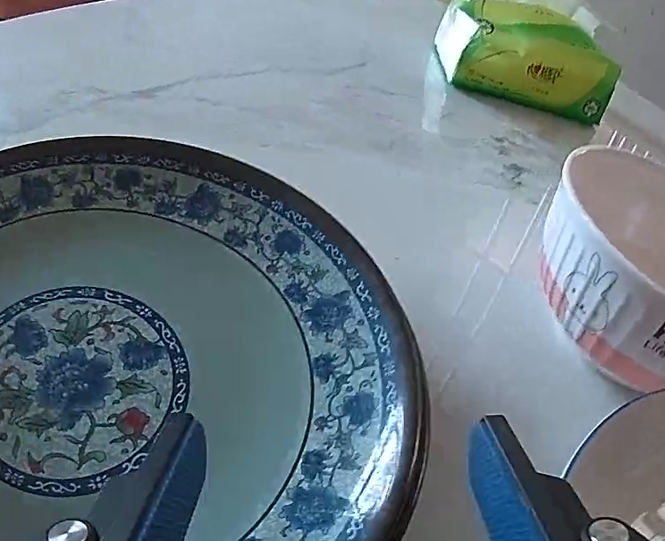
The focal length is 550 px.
(1) What's nearer the camera in this picture, the large blue-and-white floral plate located at (x=249, y=303) or the green tissue pack located at (x=526, y=62)?
1: the large blue-and-white floral plate
2: the green tissue pack
Solution: 1: the large blue-and-white floral plate
(2) I wonder if the rabbit bowl located at (x=660, y=249) is further away from the camera than point (x=62, y=453).
1: Yes
2: No
Solution: 1: Yes
(3) In terms of distance to the camera, which is greater: point (x=10, y=181) or the marble table located at (x=205, y=80)?
1: point (x=10, y=181)
2: the marble table located at (x=205, y=80)
Solution: 2: the marble table located at (x=205, y=80)
(4) Range to point (x=95, y=149)?
1: 200 mm
2: 337 mm
3: 568 mm
4: 958 mm
Solution: 1: 200 mm
(5) From this vantage point, how far off is point (x=433, y=342)?
1: 141 mm
2: 199 mm
Solution: 2: 199 mm
(6) how much further back is point (x=478, y=159) compared to point (x=123, y=325)
1: 224 mm
2: 142 mm
3: 353 mm
Solution: 2: 142 mm
(7) Is it more than 450 mm from the camera to point (x=443, y=360)?
1: Yes
2: No
Solution: 2: No
